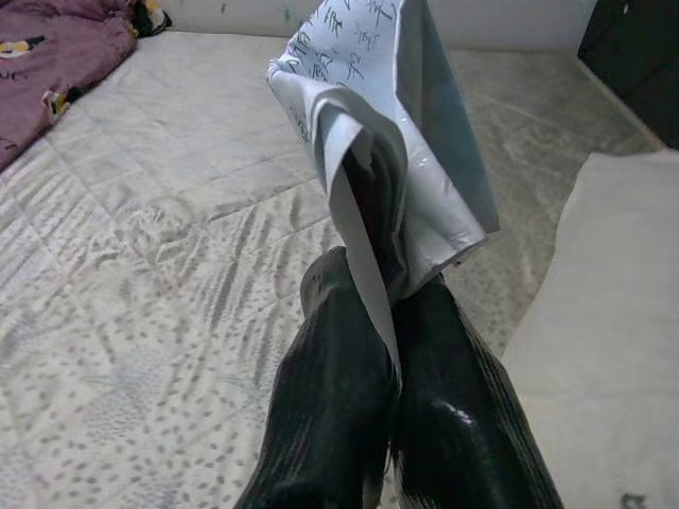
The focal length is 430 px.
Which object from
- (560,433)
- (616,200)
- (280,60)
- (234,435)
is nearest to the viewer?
(280,60)

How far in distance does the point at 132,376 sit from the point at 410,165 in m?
0.479

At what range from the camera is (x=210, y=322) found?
1.684 ft

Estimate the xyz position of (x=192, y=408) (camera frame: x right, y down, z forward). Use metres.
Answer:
(-0.148, 0.160, 0.437)

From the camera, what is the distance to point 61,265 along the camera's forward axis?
574 mm

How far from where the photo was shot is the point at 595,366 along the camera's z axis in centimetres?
35.1

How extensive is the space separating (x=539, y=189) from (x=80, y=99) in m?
0.935

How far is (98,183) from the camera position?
0.706 metres

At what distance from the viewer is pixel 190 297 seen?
21.22 inches

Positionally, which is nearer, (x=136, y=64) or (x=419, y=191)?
(x=419, y=191)

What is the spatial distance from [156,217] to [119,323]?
195mm

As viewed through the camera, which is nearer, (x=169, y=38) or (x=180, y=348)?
(x=180, y=348)

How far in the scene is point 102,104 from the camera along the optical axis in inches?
35.48

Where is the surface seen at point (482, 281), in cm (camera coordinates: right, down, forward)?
(19.1, 4.1, 57.4)

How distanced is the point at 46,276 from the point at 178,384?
259mm

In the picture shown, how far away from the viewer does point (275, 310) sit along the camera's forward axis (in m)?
0.529

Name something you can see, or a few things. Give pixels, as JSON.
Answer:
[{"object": "folded paper", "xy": [392, 137]}]

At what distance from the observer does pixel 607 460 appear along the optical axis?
0.981 ft
